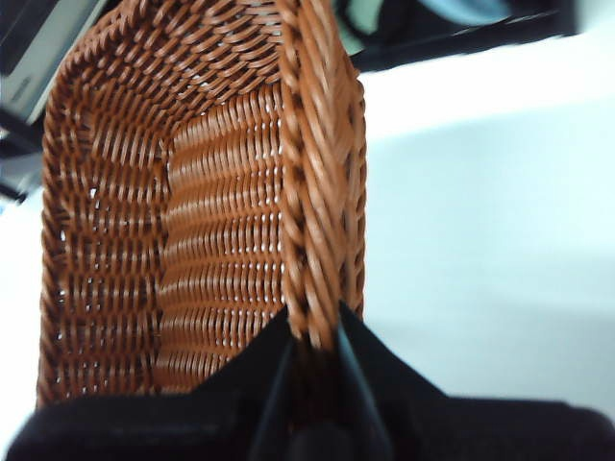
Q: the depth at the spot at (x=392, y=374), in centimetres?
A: ~8.8 cm
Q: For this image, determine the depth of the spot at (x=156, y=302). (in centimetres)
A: ~25.4 cm
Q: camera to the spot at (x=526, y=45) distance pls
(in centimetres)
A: ~38.4 cm
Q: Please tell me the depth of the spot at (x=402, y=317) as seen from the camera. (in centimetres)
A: ~32.7 cm
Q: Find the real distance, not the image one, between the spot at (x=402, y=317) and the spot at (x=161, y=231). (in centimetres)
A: ~18.3 cm
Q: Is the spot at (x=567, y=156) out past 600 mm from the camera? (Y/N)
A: N
